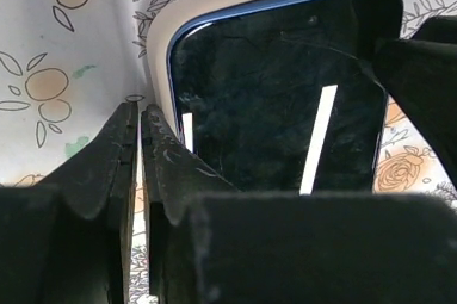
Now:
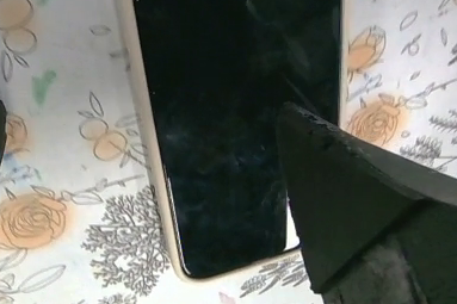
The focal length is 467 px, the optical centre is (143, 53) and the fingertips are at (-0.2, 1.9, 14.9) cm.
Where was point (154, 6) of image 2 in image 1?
[195, 93]
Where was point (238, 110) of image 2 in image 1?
[271, 179]
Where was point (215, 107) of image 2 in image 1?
[248, 177]
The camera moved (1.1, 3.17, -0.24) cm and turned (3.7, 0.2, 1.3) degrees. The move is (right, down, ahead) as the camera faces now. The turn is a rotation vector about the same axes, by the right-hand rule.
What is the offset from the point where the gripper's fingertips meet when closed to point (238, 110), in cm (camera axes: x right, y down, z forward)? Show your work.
Same point in image 1: (271, 179)
Lens distortion: small
Without the rotation = (271, 179) rotated by (-3.7, -0.2, -1.3) degrees = (275, 209)
Shift in y = 209 - 110 = 99 px
Pixels from centre = 209 - 53 = 156 px
Depth = (focal length * move down - pixels from centre * move ahead) / shift = (467 * 3.17 - 156 * (-0.24)) / 99 = (1480.39 - (-37.44)) / 99 = 1517.83 / 99 = 15.3 cm
Right of the camera = (x - centre x) * depth / focal length = (238 - 143) * 15.3 / 467 = 3.1 cm
Down from the camera = (y - centre y) * depth / focal length = (110 - 53) * 15.3 / 467 = 1.9 cm
From the fingertips = (right, down, depth) - fingertips = (3.1, 1.9, 15.3) - (-0.2, 1.9, 14.9) = (3.3, 0.0, 0.4) cm
Between the fingers? maybe
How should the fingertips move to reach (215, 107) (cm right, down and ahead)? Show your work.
Same point in image 1: (248, 177)
Lens distortion: small
Without the rotation = (248, 177) rotated by (-3.7, -0.2, -1.3) degrees = (251, 207)
Shift in y = 207 - 107 = 100 px
Pixels from centre = 207 - 53 = 154 px
Depth = (focal length * move down - pixels from centre * move ahead) / shift = (467 * 3.17 - 154 * (-0.24)) / 100 = (1480.39 - (-36.96)) / 100 = 1517.35 / 100 = 15.2 cm
Right of the camera = (x - centre x) * depth / focal length = (215 - 143) * 15.2 / 467 = 2.3 cm
Down from the camera = (y - centre y) * depth / focal length = (107 - 53) * 15.2 / 467 = 1.8 cm
From the fingertips = (right, down, depth) - fingertips = (2.3, 1.8, 15.2) - (-0.2, 1.9, 14.9) = (2.5, -0.1, 0.3) cm
Between the fingers? maybe
